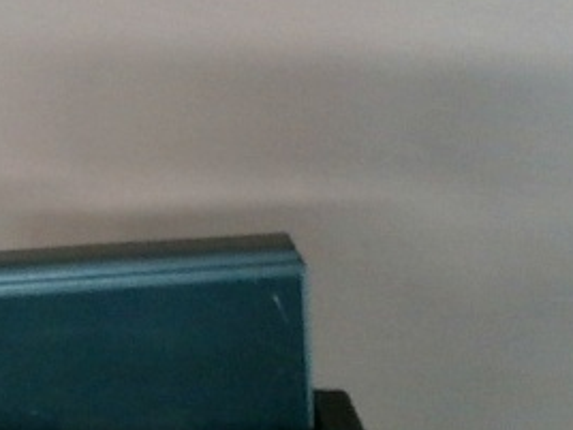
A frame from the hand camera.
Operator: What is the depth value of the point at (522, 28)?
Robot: 0.216 metres
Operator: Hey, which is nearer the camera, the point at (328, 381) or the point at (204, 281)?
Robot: the point at (204, 281)
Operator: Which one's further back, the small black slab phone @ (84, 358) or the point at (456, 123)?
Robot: the point at (456, 123)
